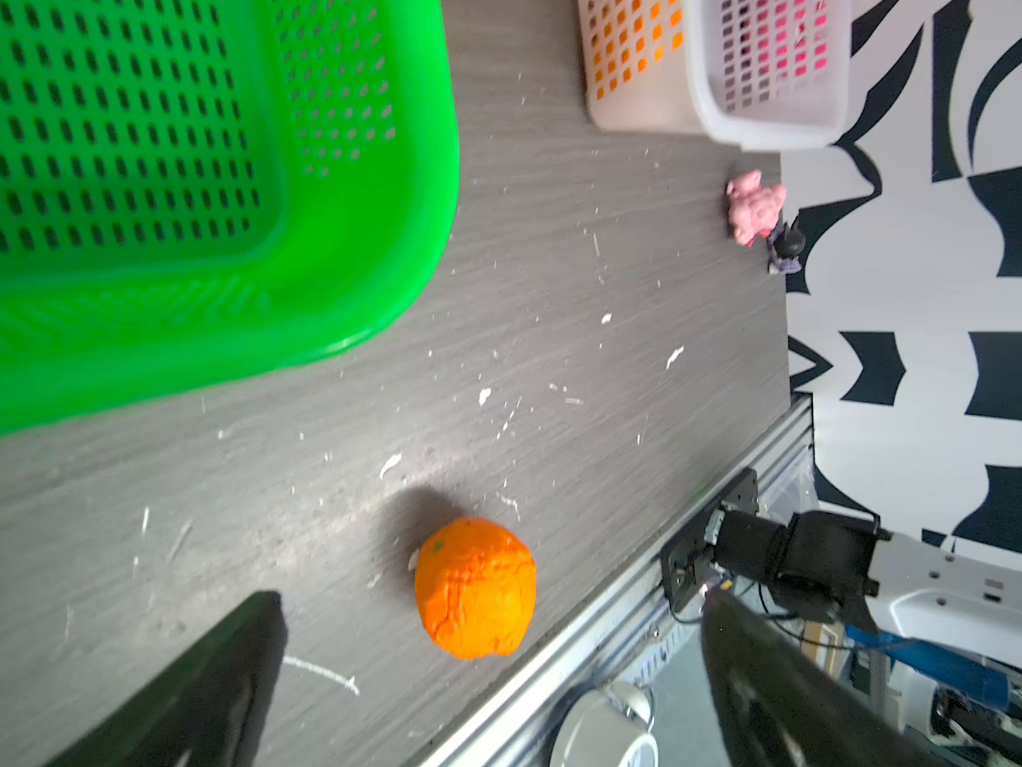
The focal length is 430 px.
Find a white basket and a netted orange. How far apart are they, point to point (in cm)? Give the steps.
White basket: pixel (735, 71), depth: about 41.5 cm
Netted orange: pixel (476, 567), depth: about 22.8 cm
Gap in the image plane: about 44.1 cm
Depth gap = 41.5 - 22.8 = 18.7 cm
Distance = sqrt(gap in the image plane^2 + depth gap^2) = sqrt(44.1^2 + 18.7^2) = 47.9 cm
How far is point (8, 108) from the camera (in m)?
0.152
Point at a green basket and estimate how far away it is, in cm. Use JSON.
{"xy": [153, 189], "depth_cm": 17.7}
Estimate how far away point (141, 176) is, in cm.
17.7
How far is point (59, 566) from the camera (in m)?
0.171
